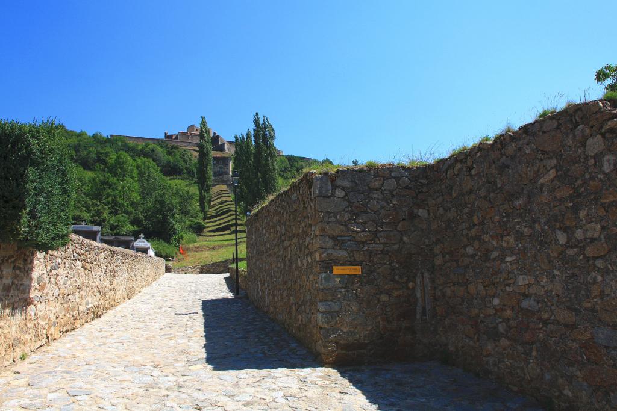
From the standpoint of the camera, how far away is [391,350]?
6.10m

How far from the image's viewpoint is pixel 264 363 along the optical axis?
6199 mm

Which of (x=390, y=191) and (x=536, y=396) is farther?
(x=390, y=191)

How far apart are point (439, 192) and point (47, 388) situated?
5619 mm

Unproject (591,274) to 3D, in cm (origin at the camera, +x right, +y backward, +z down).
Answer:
(243, -357, 59)

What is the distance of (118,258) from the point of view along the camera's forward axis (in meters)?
13.5

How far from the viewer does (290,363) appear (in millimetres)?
6141

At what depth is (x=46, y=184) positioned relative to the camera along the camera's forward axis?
646 cm

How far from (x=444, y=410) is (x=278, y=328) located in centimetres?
524

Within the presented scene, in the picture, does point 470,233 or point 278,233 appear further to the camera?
point 278,233

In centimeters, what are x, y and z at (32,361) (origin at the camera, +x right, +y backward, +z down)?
(-406, -612, 230)

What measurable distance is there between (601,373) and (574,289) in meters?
0.71

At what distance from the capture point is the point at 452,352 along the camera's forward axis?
5.68m

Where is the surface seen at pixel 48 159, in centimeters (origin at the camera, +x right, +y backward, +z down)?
(-408, -654, -72)

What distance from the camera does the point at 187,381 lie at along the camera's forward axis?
209 inches

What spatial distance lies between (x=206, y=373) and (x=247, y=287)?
9.10 m

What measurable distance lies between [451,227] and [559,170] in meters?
2.00

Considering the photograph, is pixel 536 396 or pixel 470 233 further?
pixel 470 233

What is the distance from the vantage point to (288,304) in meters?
8.24

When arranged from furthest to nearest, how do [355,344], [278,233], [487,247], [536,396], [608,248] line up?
[278,233] → [355,344] → [487,247] → [536,396] → [608,248]

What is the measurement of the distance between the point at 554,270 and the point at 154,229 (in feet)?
159

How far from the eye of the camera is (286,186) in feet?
27.4

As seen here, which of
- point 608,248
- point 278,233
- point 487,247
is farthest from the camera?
point 278,233
